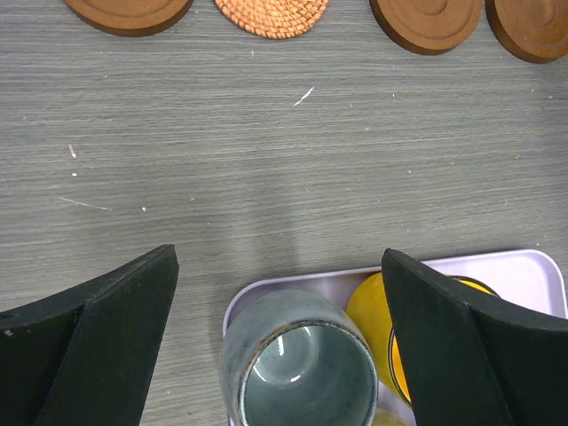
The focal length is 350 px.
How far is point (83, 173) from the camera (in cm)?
25.7
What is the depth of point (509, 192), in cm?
32.7
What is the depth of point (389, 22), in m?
0.305
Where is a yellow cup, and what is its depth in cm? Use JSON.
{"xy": [374, 311], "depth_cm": 23.2}
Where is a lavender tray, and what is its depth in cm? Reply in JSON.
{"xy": [532, 266], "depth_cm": 32.1}
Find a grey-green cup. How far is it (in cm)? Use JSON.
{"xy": [297, 368], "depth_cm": 26.4}
